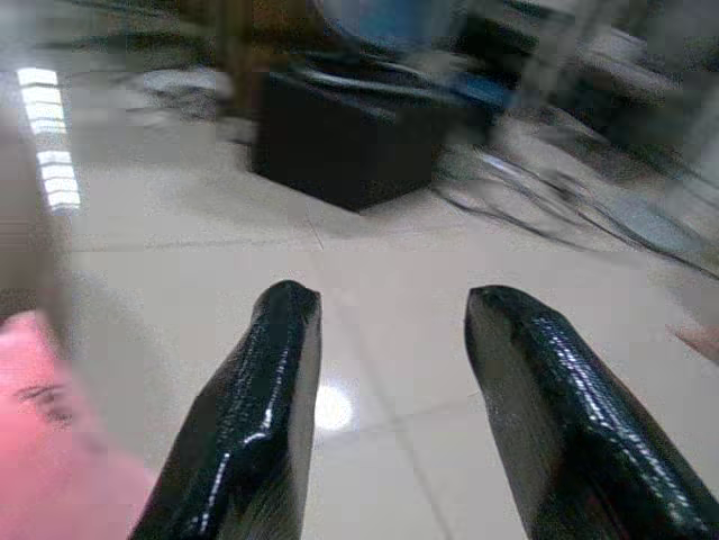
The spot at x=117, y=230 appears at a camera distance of 1040 millimeters.
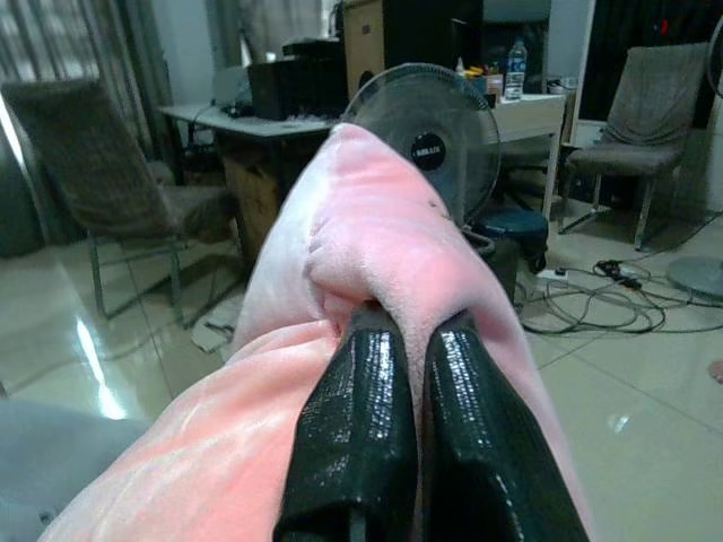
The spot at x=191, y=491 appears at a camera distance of 86 millimeters.
